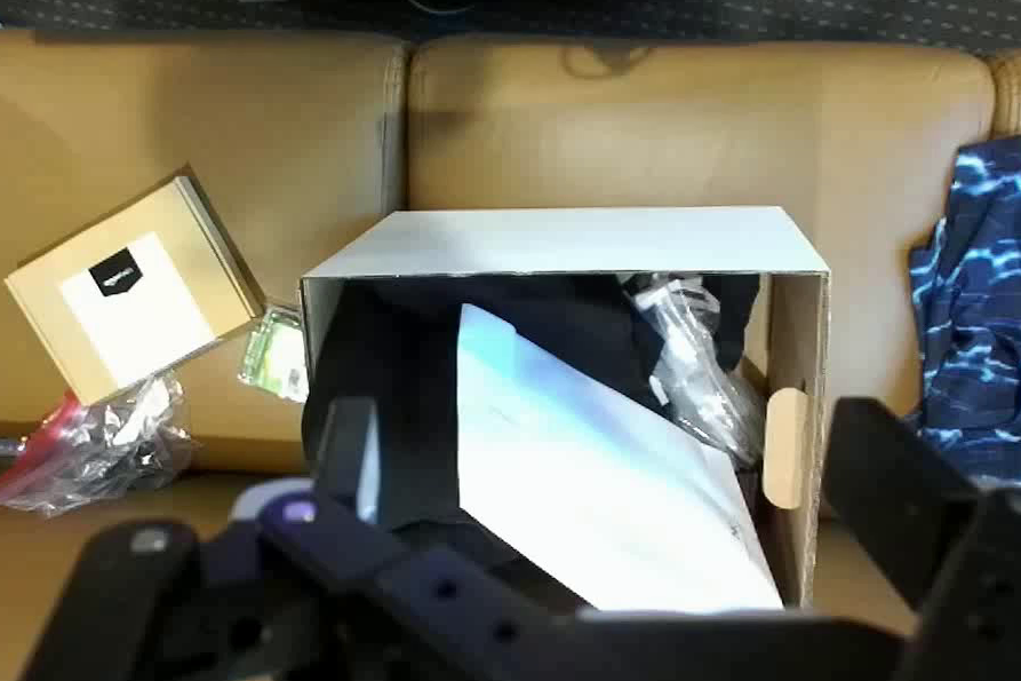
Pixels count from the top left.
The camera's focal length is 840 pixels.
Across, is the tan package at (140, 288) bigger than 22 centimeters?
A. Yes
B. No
B. No
